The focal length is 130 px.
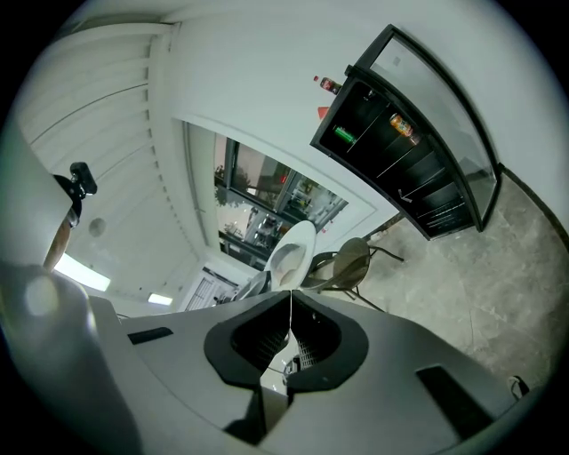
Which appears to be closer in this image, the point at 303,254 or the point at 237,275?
the point at 303,254

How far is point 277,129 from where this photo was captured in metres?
0.829

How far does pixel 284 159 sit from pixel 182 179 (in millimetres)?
1780

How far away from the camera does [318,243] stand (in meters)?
1.763

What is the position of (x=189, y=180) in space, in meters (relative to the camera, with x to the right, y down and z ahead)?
(-1.647, -0.740, 1.840)

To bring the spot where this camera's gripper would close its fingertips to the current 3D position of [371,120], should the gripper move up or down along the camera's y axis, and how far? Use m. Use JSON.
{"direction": "up", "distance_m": 0.565}

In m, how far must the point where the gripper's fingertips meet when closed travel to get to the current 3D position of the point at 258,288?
0.106

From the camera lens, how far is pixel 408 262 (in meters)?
0.771

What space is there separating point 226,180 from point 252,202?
0.475 meters

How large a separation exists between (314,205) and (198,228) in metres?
2.824

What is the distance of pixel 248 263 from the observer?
12.560 ft

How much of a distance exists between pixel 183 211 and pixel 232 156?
1764mm

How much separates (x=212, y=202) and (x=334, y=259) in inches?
83.69

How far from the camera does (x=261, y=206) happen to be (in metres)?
1.865

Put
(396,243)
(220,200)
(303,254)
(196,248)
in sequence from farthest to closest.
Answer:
(196,248)
(220,200)
(396,243)
(303,254)

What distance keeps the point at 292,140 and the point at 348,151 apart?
0.482 metres

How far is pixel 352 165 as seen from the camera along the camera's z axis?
55.3 cm

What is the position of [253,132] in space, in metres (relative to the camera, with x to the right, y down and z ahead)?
(-0.283, -0.725, 0.903)

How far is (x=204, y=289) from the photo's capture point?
374.5 cm

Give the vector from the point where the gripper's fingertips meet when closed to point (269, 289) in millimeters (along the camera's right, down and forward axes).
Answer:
(-25, 46, 90)

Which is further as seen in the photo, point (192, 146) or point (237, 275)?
point (237, 275)

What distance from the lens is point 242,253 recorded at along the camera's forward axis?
344.6cm

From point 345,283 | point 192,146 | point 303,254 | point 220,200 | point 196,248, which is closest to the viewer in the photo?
point 303,254

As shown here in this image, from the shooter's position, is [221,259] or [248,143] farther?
[221,259]

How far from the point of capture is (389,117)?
0.442 m

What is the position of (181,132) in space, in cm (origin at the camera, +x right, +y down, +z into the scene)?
(-134.5, -115.7, 119.2)

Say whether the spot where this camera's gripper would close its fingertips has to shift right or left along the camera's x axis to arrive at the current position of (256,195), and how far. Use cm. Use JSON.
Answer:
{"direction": "left", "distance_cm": 46.6}
